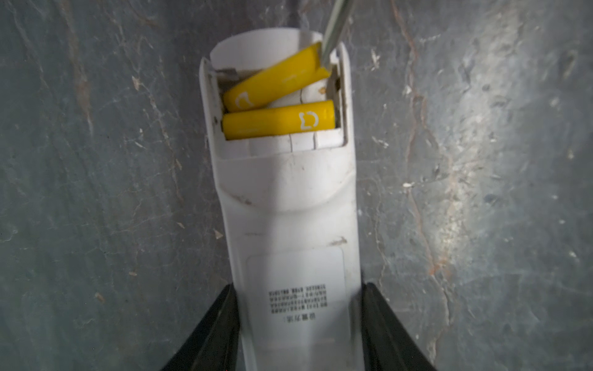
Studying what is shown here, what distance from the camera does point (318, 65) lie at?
0.230ft

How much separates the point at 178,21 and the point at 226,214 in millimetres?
94

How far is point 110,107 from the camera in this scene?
4.70 inches

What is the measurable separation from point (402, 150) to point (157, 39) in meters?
0.132

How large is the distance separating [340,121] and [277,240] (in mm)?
49

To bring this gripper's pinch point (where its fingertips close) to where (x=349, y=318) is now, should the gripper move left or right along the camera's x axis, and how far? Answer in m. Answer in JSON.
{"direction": "right", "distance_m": 0.021}

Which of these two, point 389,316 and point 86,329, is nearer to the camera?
point 389,316

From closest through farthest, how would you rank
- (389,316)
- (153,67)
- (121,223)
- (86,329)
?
(389,316)
(153,67)
(121,223)
(86,329)

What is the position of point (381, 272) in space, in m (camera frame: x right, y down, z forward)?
(0.039, 0.042, 0.099)

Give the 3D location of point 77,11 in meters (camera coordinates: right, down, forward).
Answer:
(-0.123, -0.087, 0.114)

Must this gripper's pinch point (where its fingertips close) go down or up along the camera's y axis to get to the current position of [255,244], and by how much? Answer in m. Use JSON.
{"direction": "up", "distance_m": 0.027}

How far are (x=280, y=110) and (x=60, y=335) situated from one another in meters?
0.244

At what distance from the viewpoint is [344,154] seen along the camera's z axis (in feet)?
0.250

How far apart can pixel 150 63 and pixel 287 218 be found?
0.107m

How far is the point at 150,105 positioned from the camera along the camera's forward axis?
0.371ft

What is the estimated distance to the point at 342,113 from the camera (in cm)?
7.7

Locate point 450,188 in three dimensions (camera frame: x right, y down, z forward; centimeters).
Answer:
(6.3, 0.3, 8.7)

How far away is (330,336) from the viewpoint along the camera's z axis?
8.7 cm

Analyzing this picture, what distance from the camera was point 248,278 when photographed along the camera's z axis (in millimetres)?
84

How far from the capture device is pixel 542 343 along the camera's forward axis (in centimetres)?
8.9

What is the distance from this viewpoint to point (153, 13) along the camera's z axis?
0.343 feet

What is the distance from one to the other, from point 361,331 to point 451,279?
46 mm

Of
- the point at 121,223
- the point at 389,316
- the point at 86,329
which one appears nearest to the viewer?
the point at 389,316

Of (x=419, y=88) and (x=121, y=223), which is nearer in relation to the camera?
(x=419, y=88)

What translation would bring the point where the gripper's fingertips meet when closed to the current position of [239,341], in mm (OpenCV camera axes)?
(-30, 26, 11)

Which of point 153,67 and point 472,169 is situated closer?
point 472,169

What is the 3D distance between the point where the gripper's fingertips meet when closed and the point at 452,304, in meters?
0.070
